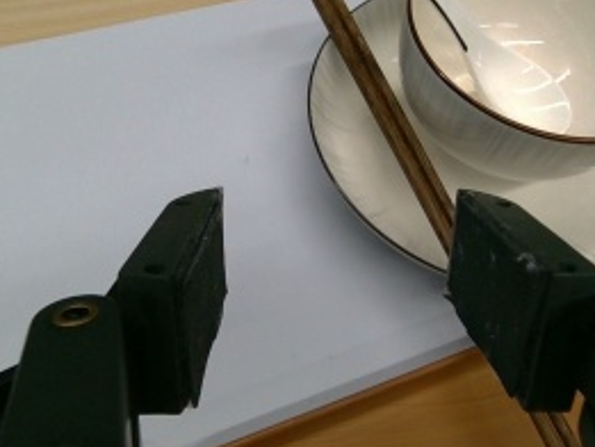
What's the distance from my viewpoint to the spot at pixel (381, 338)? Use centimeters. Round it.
approximately 21 cm
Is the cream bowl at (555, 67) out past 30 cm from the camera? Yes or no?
no
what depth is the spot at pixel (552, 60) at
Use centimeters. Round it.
approximately 23 cm
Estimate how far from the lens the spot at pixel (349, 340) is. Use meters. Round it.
approximately 0.21 m
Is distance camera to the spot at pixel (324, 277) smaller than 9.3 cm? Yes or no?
no
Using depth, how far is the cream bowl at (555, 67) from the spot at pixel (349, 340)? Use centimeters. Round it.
approximately 16 cm
